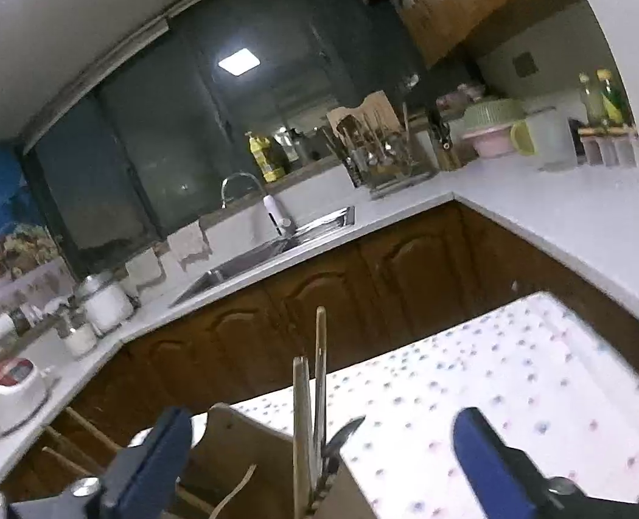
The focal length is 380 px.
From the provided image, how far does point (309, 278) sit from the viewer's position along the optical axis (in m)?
1.271

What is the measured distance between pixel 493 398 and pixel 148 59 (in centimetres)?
227.8

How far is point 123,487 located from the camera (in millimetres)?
67

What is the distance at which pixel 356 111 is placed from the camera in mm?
1523

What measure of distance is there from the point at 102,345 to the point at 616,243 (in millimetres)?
1789

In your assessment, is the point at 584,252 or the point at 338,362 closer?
the point at 584,252

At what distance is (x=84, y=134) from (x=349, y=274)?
1901 mm

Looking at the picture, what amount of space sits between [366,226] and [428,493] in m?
0.977

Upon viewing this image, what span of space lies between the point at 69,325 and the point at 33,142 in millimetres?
1425

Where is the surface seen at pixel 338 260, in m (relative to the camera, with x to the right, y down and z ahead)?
(0.062, 0.004, 1.246)

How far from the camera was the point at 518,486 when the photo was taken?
66 mm

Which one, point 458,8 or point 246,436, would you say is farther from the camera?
point 458,8

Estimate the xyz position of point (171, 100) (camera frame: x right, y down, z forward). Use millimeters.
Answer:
(-811, -908, 1839)

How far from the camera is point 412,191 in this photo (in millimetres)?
1409

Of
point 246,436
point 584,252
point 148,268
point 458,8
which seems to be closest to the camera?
point 246,436

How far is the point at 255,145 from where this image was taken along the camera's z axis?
1666 mm

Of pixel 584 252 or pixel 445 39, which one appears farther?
pixel 445 39

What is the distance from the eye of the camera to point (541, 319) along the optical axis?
1.408 feet

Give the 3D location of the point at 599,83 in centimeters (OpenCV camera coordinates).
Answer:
(74.6, -51.1, 72.1)

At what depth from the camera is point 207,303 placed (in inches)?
52.05

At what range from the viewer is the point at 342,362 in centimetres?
134.9

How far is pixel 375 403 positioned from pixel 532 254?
1.414 ft

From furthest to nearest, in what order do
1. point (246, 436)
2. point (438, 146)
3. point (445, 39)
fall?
point (438, 146) → point (445, 39) → point (246, 436)
